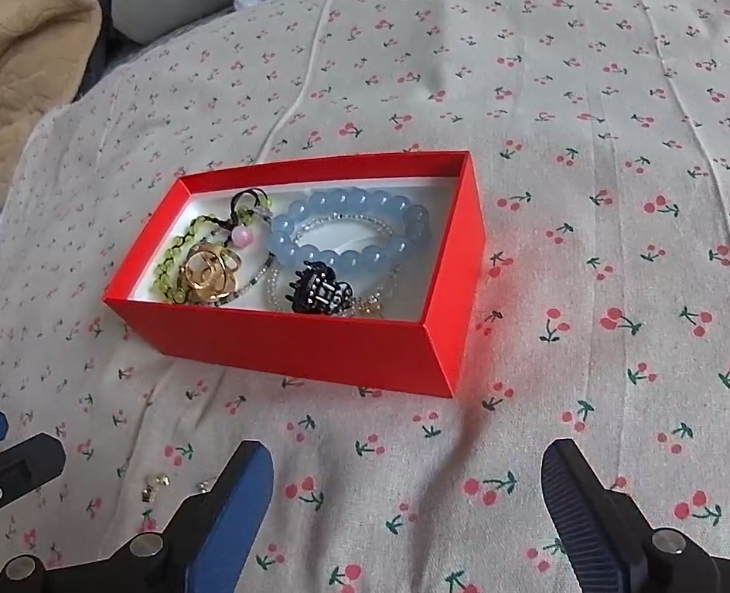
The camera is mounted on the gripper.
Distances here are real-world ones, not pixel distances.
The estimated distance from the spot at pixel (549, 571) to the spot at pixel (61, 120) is 831 millimetres.
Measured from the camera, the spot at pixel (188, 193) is 278 millimetres away.
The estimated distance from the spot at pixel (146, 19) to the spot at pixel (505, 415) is 931 millimetres.
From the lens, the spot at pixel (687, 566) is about 56 millimetres away.
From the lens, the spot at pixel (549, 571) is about 134 millimetres away.
